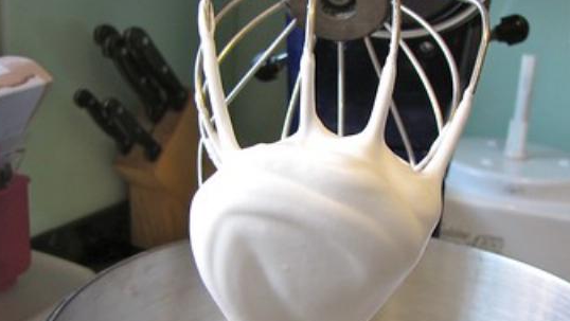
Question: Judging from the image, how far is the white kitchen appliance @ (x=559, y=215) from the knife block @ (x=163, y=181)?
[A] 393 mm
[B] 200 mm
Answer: [A]

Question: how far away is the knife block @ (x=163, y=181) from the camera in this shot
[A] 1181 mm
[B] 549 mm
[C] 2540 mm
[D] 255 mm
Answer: [A]

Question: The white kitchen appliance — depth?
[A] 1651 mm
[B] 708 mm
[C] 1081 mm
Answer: [C]

